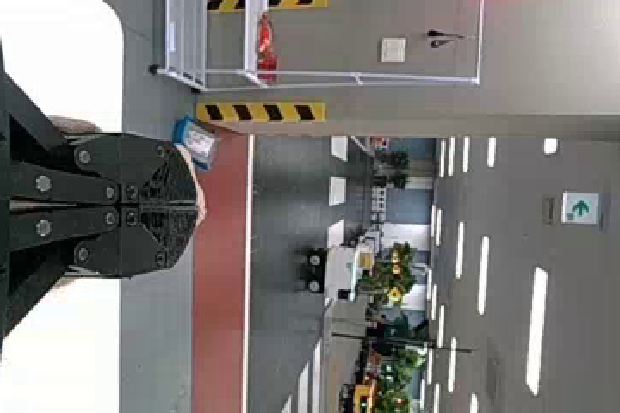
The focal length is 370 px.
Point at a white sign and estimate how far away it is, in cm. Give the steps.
Position in the image: (581, 202)
Endpoints: (581, 193), (581, 222)
Size in pixels = 222 - 193 = 29 px
Physical size ≈ 21.1 cm
Depth = focal length · physical size / size in pixels = 370 · 21.1 / 29 = 269.2 cm
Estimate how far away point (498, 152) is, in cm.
570.7
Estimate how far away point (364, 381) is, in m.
11.41
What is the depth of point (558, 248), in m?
3.39
